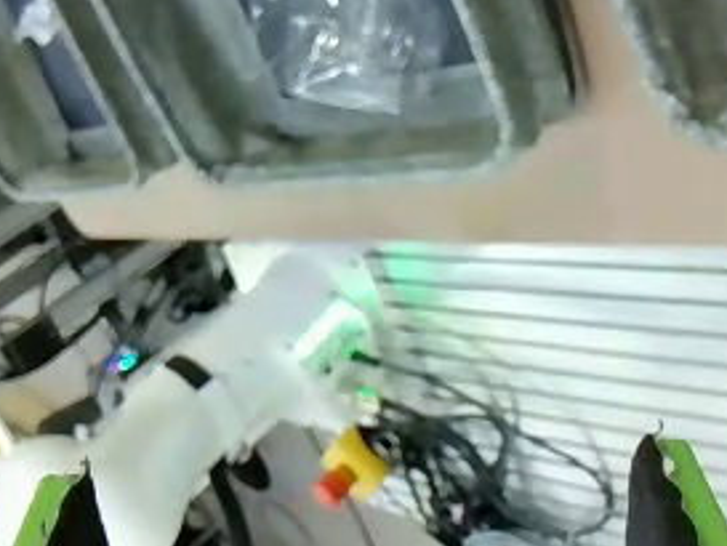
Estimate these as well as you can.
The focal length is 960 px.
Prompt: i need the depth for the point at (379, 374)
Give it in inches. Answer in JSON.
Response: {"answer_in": 40.3}

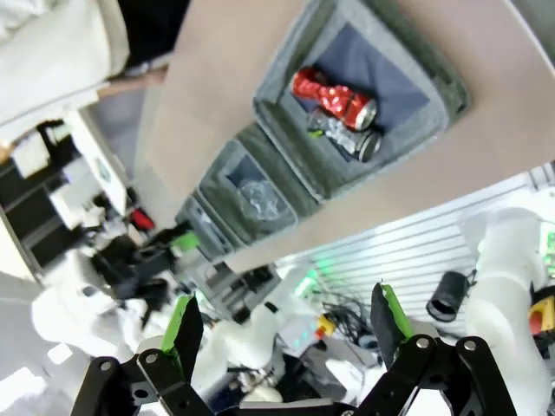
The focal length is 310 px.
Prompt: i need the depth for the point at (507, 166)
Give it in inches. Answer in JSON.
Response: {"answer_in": 13.4}

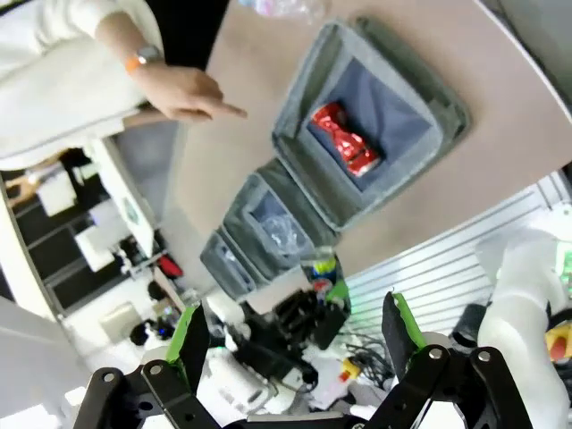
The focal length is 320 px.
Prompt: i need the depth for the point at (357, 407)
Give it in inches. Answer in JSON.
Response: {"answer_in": 45.3}

